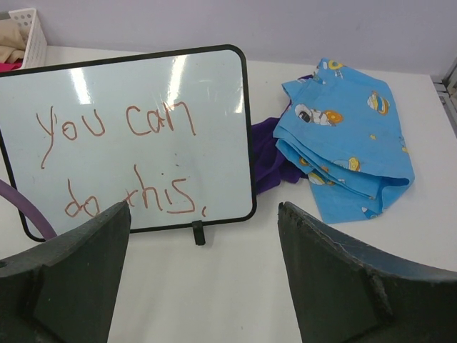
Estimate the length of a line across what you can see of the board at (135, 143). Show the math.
Real size ≈ 29.6 cm
Edges: (3, 157), (249, 131)
Size in pixels = √((249 - 3)² + (157 - 131)²) = 247 px
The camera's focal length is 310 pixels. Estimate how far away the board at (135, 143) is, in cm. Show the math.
Depth = focal length × real size / size in pixels = 310 × 29.6 / 247 = 37.1 cm
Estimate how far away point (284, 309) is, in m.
0.352
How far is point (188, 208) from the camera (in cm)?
38.6
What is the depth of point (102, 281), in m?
0.109
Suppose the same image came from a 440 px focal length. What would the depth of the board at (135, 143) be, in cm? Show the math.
Depth = focal length × real size / size in pixels = 440 × 29.6 / 247 = 52.7 cm
